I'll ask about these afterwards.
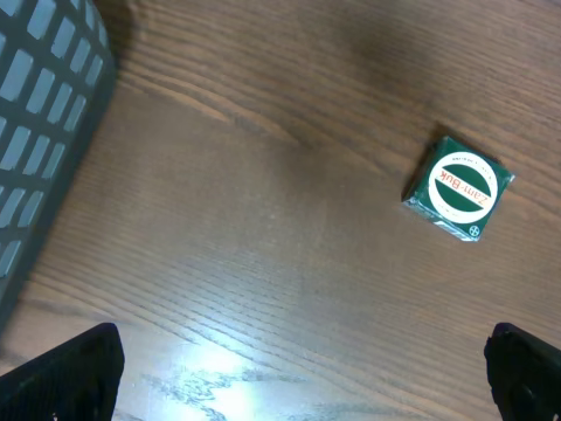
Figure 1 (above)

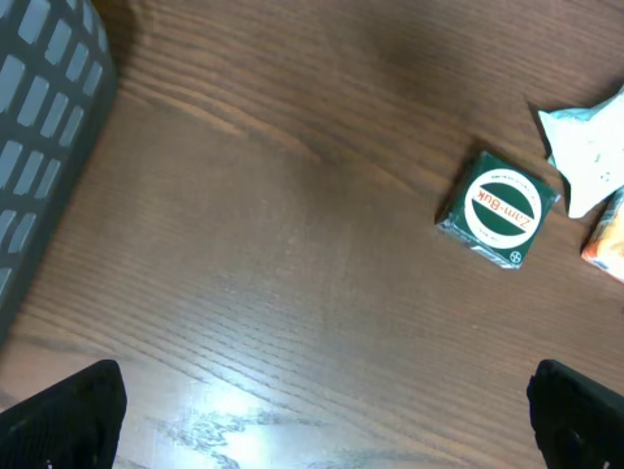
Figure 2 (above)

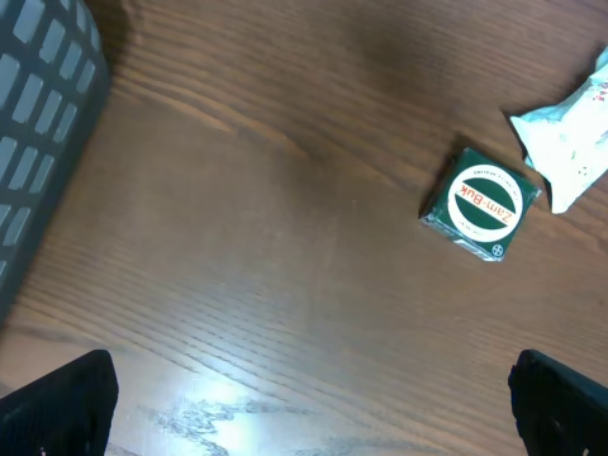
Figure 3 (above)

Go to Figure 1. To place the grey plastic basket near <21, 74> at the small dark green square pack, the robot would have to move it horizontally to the right in the image.
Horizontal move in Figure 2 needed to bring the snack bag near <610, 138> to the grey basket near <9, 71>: left.
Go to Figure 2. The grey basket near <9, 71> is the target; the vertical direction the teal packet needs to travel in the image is up.
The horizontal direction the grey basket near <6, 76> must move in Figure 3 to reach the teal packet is right.
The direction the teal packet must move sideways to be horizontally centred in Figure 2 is left.
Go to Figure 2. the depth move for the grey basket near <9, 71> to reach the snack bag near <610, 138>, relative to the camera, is farther
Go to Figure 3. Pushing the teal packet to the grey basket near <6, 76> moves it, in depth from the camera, closer
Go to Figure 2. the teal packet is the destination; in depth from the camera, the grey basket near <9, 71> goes farther
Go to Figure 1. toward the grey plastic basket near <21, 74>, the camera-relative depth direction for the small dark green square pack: closer
